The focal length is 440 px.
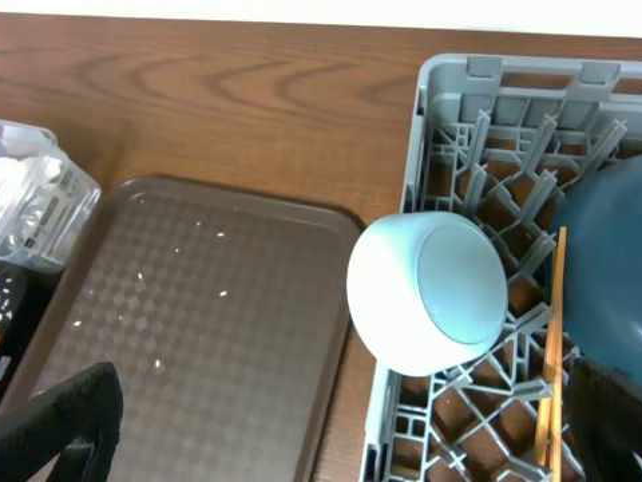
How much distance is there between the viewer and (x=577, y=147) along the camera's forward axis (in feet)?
1.382

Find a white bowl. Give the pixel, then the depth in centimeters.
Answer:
[436, 289], 26.5 centimeters

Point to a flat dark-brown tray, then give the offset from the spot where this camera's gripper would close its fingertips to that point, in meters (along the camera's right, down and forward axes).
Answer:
[189,308], offset (-0.135, 0.033, 0.343)

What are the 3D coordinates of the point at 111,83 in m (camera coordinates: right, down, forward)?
(-0.273, -0.205, 0.578)

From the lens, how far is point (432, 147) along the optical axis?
1.451 ft

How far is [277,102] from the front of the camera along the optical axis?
0.518 m

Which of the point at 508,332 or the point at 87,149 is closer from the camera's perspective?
the point at 508,332

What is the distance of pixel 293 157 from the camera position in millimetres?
486

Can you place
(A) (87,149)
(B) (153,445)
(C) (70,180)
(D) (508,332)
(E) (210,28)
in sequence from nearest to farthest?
(D) (508,332), (B) (153,445), (C) (70,180), (A) (87,149), (E) (210,28)

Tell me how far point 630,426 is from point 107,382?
9.9 centimetres

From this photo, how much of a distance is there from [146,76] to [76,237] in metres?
0.230

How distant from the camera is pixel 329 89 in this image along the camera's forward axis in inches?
20.18

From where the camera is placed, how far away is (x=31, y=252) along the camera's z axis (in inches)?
17.14

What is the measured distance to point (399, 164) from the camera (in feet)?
1.506

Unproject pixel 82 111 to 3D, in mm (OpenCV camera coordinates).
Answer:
(-305, -165, 568)

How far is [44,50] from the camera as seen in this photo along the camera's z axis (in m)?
0.625

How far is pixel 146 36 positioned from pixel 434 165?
43.5 cm

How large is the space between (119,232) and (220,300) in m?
0.147

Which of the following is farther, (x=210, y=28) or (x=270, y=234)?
(x=210, y=28)
